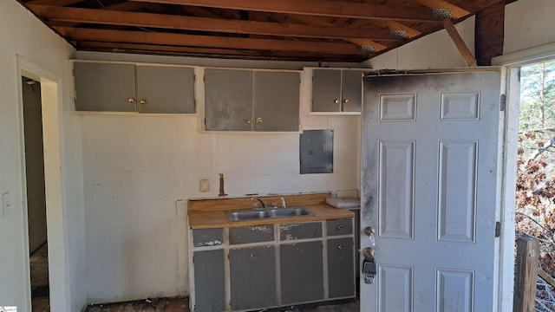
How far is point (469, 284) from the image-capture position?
197 centimetres

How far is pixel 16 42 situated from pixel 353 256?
310 cm

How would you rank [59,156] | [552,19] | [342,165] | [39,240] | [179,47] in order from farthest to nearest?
[39,240] → [342,165] → [179,47] → [59,156] → [552,19]

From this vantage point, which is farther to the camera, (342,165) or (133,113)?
(342,165)

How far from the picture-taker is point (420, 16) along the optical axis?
2.24m

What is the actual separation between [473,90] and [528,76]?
3.61m

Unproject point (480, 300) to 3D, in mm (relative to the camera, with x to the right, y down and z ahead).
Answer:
(1184, 841, 1956)

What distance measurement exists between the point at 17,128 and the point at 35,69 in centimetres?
51

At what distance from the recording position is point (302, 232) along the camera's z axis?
3.17 m

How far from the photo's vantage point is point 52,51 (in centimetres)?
249

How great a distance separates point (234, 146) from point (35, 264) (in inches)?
114

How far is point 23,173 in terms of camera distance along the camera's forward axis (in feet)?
6.21

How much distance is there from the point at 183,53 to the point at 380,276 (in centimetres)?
265

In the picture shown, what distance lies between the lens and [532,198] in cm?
436

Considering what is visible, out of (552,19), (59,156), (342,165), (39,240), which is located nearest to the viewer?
(552,19)

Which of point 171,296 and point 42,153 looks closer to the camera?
point 171,296

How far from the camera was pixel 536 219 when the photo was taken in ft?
14.0

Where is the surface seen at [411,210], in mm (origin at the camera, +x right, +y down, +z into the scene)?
(810, 328, 2031)

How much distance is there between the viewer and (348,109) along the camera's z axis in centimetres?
343

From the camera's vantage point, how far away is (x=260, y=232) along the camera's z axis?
3068mm

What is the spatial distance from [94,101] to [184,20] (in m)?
1.19

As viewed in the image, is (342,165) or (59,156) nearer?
(59,156)

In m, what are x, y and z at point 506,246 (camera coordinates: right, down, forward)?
(1.34, 0.53, 1.96)
